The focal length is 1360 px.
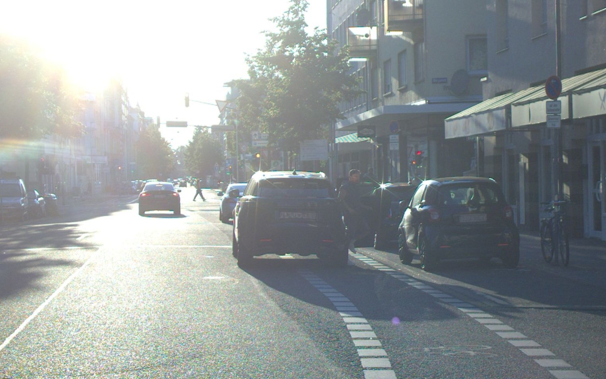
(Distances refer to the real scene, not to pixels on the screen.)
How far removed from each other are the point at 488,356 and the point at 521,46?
25229mm

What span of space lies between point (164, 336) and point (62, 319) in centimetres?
212

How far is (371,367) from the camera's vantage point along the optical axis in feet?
37.4

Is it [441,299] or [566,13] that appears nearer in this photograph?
[441,299]

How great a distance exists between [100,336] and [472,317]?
14.9ft

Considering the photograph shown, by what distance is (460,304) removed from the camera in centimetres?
1745

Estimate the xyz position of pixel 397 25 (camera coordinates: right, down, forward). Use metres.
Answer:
(4.07, -7.04, 59.02)

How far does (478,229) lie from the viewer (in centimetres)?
2282

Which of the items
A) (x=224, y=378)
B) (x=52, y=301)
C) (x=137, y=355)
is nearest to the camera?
(x=224, y=378)

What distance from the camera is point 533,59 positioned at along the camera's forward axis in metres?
35.4

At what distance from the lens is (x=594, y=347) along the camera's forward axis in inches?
502

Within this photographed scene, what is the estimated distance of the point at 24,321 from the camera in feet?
48.4

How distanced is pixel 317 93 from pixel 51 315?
35.1 m

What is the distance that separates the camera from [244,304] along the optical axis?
16.8 metres

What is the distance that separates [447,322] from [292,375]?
4.46m

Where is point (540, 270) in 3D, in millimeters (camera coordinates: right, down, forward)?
(3917, 1326, 22545)

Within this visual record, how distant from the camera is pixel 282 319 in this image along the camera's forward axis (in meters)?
15.1

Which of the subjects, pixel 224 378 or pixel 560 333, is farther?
pixel 560 333

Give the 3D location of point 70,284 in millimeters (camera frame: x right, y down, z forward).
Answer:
(-3386, 1370, 19781)

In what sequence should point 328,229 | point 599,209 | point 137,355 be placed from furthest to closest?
point 599,209, point 328,229, point 137,355

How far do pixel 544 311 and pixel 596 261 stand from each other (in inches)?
296

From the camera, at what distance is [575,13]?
31.3 metres

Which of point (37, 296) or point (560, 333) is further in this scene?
point (37, 296)
